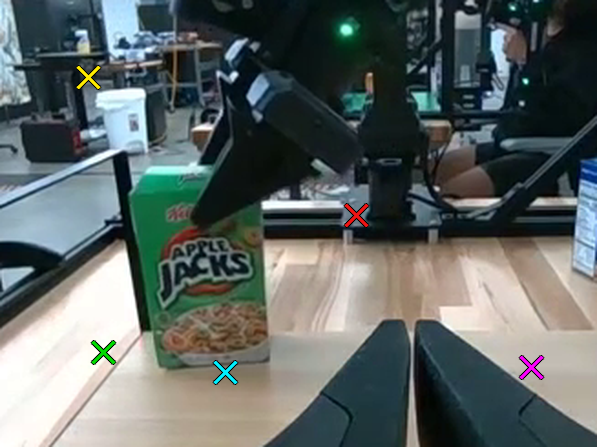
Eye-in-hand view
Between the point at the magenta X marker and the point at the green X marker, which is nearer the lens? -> the point at the magenta X marker
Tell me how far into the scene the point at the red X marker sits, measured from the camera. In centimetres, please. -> 77 centimetres
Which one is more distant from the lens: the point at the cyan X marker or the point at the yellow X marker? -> the point at the yellow X marker
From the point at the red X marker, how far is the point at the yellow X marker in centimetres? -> 467 centimetres
